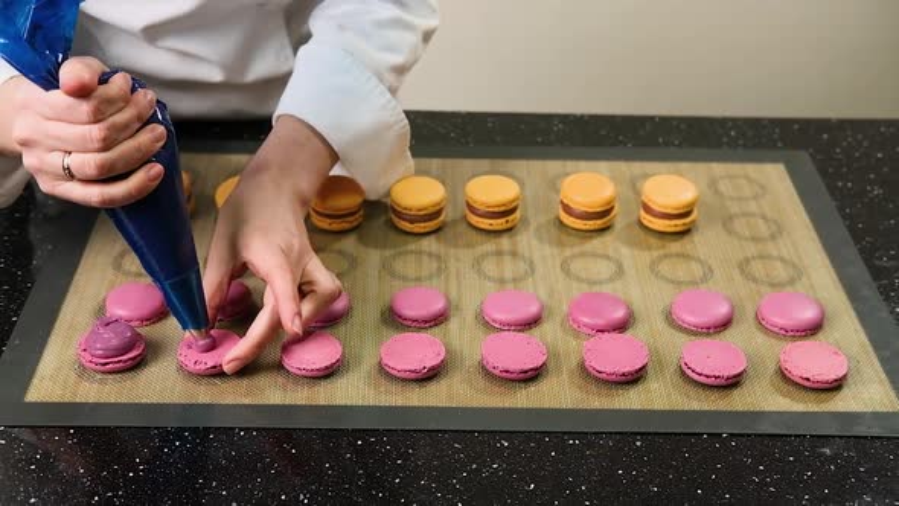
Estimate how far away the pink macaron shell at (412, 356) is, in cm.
76.1
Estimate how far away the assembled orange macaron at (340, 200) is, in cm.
92.0
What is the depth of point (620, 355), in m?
0.76
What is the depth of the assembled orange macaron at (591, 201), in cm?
92.9
